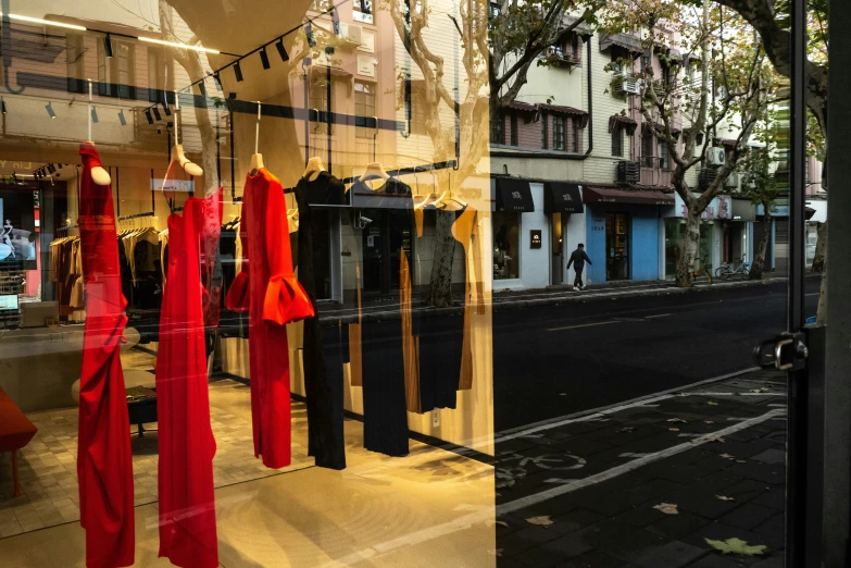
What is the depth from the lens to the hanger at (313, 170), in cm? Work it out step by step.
Edge pixels: (308, 158), (308, 180)
True size across the line of sight ≈ 9.3 cm
Size in pixels = 180 − 158 = 22 px
Focal length ≈ 620 px
Depth = focal length × true size ÷ size in pixels = 620 × 9.3 ÷ 22 = 262.1 cm
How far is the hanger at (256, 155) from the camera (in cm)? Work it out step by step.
Edge pixels: (260, 102), (254, 174)
True size across the line of sight ≈ 26.3 cm
Size in pixels = √((260 − 254)² + (174 − 102)²) = 72 px
Depth = focal length × true size ÷ size in pixels = 620 × 26.3 ÷ 72 = 226.5 cm
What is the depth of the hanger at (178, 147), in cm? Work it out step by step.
Edge pixels: (178, 93), (164, 192)
True size across the line of sight ≈ 37.1 cm
Size in pixels = √((178 − 164)² + (192 − 93)²) = 100 px
Depth = focal length × true size ÷ size in pixels = 620 × 37.1 ÷ 100 = 230.0 cm
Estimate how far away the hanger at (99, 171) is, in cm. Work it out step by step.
Edge pixels: (87, 78), (108, 185)
True size across the line of sight ≈ 34.1 cm
Size in pixels = √((108 − 87)² + (185 − 78)²) = 109 px
Depth = focal length × true size ÷ size in pixels = 620 × 34.1 ÷ 109 = 194.0 cm
